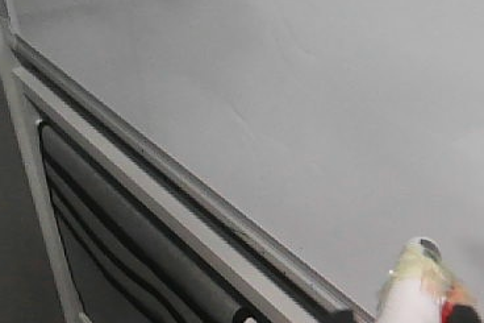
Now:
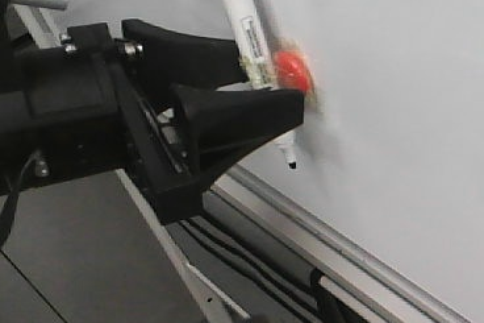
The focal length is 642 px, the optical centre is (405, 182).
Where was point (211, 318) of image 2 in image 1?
out of view
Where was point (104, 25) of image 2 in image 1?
moved
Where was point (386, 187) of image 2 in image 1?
[365, 183]
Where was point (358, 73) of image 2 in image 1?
[370, 33]
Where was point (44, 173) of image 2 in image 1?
moved
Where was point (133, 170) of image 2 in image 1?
moved
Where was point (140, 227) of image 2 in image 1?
[38, 266]
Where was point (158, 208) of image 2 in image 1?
moved
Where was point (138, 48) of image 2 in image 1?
moved
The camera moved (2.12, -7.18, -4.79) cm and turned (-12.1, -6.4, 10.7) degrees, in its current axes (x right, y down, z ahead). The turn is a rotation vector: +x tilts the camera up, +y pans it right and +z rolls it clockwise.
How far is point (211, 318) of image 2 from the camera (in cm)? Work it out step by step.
Same point in image 1: out of view, so can't triangulate
Estimated depth ~ 117.8 cm
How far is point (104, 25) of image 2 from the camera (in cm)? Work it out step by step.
Same point in image 1: it moved, so can't triangulate
Estimated depth ~ 31.2 cm
